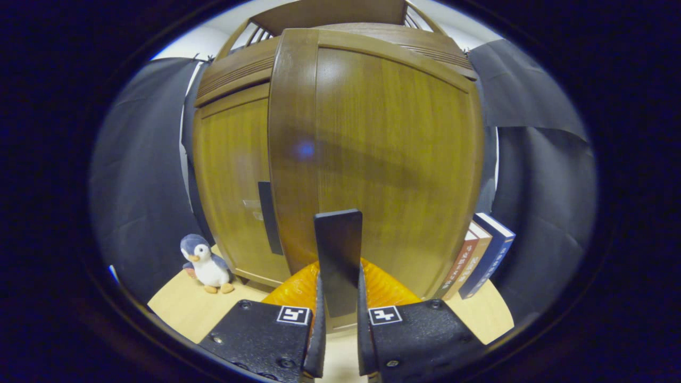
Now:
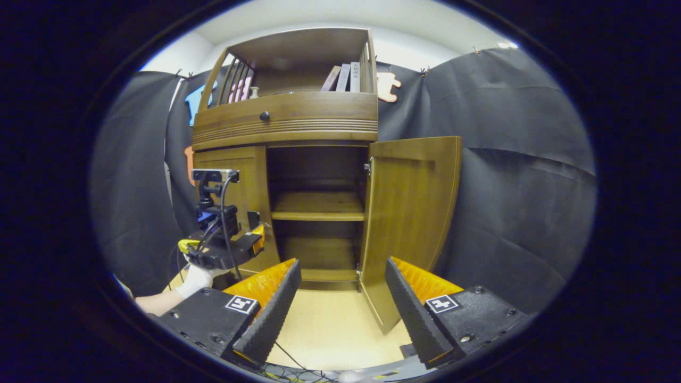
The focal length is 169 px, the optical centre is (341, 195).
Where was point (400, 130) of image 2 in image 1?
hidden
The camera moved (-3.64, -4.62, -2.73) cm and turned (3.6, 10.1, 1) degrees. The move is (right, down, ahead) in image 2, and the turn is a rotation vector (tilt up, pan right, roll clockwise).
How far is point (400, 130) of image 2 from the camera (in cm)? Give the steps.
Same point in image 1: hidden, so can't triangulate
Depth by eye ≈ 34.4 cm
